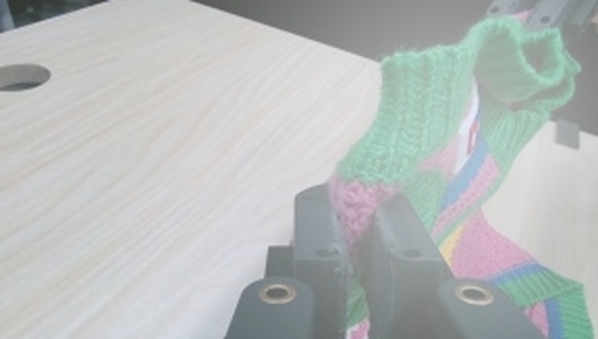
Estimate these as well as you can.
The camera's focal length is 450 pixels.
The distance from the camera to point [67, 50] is 43.0 cm.
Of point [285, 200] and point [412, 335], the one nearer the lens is point [412, 335].
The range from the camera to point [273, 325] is 6.3 cm.
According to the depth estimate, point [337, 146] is 35.6 cm from the camera.
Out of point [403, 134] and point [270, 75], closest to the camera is point [403, 134].
